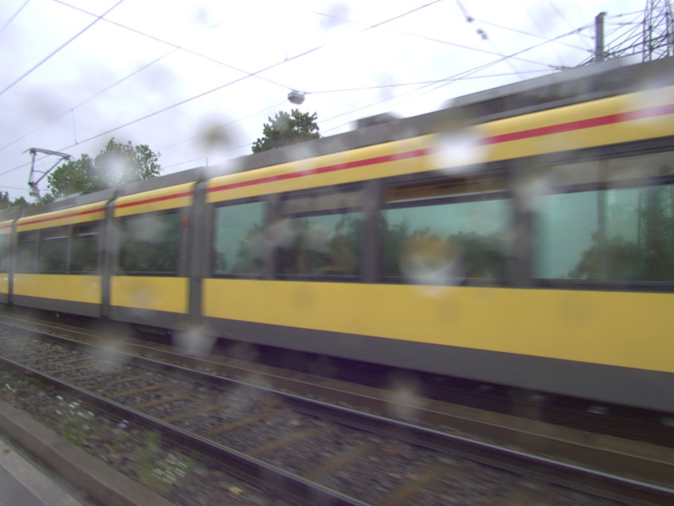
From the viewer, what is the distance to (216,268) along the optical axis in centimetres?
740

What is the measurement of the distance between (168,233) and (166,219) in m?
0.28

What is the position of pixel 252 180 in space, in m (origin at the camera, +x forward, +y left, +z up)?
(7.14, 1.34, 1.11)

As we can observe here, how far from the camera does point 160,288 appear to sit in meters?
8.50

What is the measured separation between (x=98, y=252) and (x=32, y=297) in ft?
14.6

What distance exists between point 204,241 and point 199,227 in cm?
34

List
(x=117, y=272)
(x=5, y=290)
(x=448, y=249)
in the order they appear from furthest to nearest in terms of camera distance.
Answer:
(x=5, y=290) → (x=117, y=272) → (x=448, y=249)

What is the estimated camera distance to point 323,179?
20.4 ft

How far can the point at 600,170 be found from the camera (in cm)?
626

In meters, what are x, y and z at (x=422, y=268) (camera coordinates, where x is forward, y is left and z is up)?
(5.18, -0.95, -0.17)

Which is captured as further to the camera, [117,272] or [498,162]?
[117,272]

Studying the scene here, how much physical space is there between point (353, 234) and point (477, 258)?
161 cm

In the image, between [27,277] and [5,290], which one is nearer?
[27,277]

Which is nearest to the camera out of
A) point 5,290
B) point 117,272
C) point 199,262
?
point 199,262

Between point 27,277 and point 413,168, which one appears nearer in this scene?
point 413,168

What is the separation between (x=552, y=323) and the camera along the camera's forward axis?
14.6 ft

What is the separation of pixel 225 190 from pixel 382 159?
10.0 ft

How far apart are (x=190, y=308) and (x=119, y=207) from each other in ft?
11.2

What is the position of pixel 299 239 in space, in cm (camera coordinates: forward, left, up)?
(640, 53, 19)

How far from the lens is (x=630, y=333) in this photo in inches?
160

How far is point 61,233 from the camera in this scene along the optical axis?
37.9ft

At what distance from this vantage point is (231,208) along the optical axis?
7.51m

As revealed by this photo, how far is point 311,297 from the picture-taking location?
625 cm
